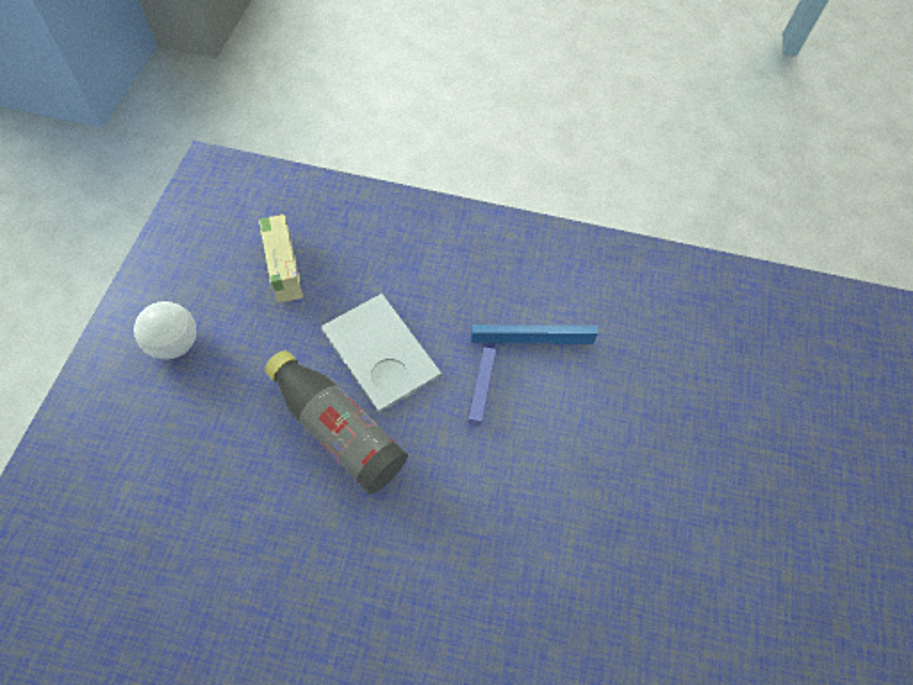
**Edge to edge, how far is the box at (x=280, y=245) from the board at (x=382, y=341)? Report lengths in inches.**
2

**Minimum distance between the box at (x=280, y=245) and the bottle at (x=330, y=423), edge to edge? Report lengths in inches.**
3

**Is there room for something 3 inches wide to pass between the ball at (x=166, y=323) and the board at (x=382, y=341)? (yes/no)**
yes

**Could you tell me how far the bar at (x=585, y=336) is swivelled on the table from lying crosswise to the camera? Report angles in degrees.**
1

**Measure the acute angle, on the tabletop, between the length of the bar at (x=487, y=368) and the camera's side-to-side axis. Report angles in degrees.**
78

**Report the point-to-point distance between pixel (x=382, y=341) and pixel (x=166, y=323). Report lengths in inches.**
8

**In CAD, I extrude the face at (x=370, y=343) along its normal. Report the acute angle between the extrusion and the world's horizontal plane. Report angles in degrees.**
90

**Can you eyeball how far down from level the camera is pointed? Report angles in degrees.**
61

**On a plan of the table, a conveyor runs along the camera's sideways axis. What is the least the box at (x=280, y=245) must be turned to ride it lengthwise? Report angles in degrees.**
74

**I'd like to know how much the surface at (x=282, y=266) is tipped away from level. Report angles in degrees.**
1

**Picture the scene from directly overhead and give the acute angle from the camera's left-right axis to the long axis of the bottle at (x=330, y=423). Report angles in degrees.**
44

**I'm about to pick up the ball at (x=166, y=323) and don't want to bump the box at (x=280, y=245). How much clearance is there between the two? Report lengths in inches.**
3

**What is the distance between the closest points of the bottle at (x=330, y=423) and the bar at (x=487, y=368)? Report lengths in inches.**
3

